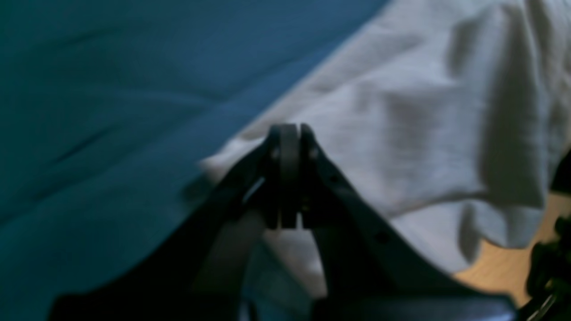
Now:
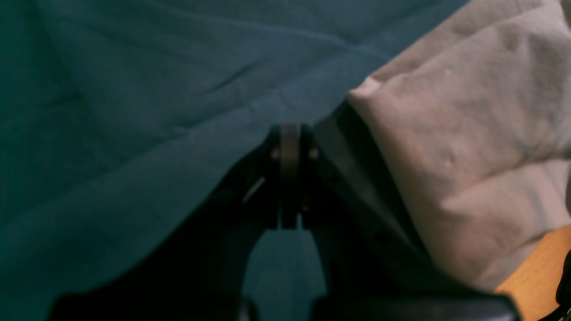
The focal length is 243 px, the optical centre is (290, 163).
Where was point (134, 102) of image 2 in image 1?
out of view
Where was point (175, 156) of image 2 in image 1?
[23, 235]
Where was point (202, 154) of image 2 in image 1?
[56, 230]
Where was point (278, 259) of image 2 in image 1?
out of view
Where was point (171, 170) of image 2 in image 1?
[21, 250]
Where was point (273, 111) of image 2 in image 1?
[135, 178]
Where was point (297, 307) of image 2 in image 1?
out of view
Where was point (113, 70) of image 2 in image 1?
out of view
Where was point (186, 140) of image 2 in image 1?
[34, 216]
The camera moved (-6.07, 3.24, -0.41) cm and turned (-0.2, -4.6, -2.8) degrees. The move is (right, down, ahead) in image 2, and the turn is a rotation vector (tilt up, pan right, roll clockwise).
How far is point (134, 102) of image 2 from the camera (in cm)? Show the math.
Same point in image 1: out of view, so can't triangulate
Estimated depth ~ 12.5 cm
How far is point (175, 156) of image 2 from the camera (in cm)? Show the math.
Same point in image 1: (23, 235)
Lens distortion: too large to triangulate
Estimated depth ~ 13.1 cm
